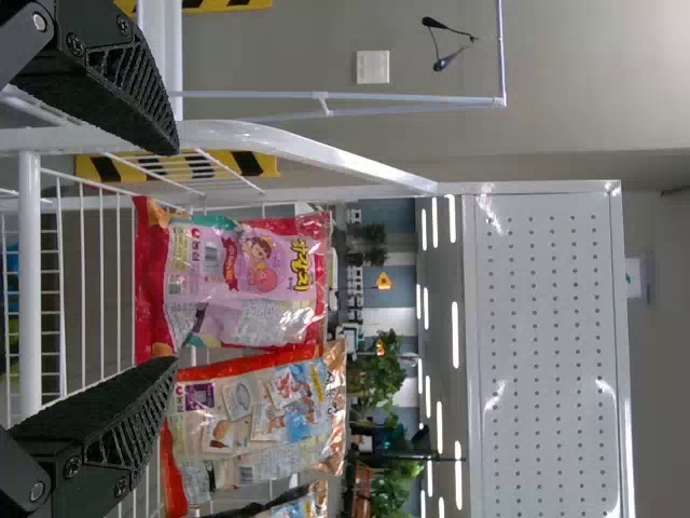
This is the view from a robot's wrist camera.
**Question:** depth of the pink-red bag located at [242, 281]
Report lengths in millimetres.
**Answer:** 433 mm

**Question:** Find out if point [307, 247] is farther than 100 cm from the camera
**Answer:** no

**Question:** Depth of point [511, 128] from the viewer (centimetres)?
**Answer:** 149.9 cm

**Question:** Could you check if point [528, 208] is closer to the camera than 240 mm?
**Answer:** no

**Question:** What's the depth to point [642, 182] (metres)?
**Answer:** 2.001 m

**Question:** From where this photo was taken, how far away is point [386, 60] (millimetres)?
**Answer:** 1544 mm

